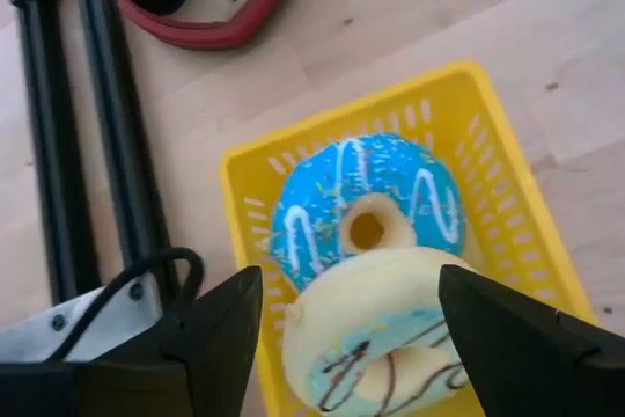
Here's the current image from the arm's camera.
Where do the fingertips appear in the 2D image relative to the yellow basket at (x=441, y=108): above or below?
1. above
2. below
2
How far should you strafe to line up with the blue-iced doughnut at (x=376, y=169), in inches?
Right: 0.6 inches
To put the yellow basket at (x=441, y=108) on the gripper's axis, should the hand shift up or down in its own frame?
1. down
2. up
2
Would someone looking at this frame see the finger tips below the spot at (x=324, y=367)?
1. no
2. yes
1
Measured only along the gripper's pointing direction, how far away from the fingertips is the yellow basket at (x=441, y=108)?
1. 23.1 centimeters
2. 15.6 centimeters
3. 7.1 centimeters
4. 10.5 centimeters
3
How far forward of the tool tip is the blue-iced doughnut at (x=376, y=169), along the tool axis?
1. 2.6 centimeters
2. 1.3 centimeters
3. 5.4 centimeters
3
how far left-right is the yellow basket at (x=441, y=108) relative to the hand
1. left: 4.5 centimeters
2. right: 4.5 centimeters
2
